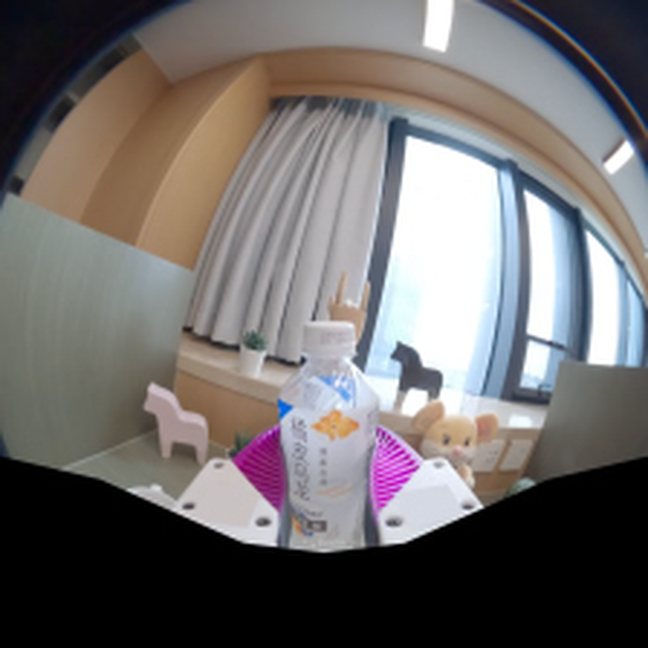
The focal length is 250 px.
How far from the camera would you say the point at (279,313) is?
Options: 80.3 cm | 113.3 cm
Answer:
80.3 cm
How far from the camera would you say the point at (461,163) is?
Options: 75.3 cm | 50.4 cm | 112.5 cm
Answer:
112.5 cm
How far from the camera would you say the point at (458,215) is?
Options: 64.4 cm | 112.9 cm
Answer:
112.9 cm
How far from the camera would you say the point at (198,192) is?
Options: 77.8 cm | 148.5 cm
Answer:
77.8 cm
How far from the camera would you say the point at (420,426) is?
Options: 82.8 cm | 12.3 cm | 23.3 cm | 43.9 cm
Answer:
43.9 cm
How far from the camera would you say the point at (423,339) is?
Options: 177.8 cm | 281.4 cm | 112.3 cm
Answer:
112.3 cm
